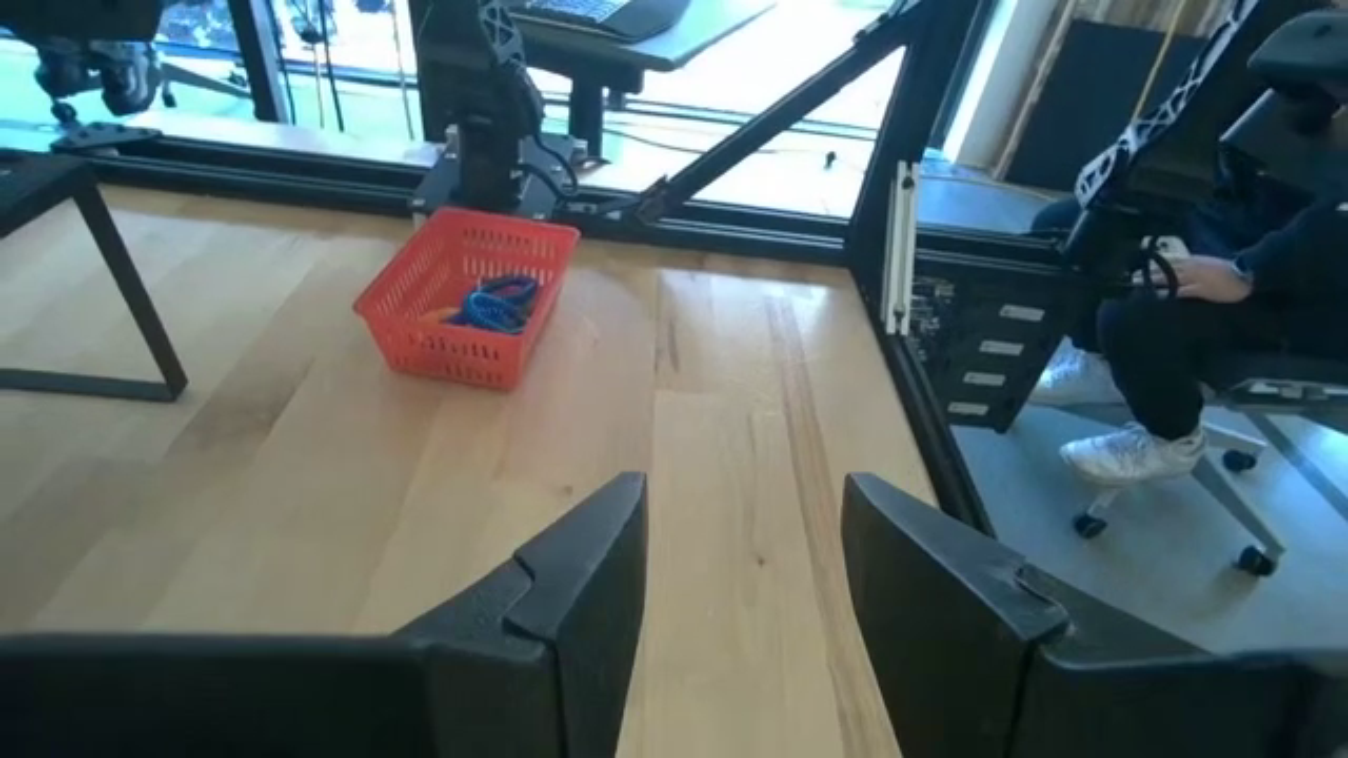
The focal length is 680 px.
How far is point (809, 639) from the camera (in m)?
0.365
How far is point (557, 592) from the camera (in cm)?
6.6
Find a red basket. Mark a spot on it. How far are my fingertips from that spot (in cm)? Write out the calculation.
Where the fingertips would meet: pixel (743, 505), depth ~ 11.0 cm
Red basket: pixel (466, 249), depth ~ 55.8 cm
Ahead = object depth - fingertip depth = 55.8 - 11.0 = 44.8 cm
Right of the fingertips ~ -18.5 cm
Down from the fingertips ~ -13.1 cm
Total distance = sqrt(ahead**2 + right**2 + down**2) = sqrt(44.8**2 + (-18.5)**2 + (-13.1)**2) = 50.2 cm
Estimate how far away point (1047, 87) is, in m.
2.991
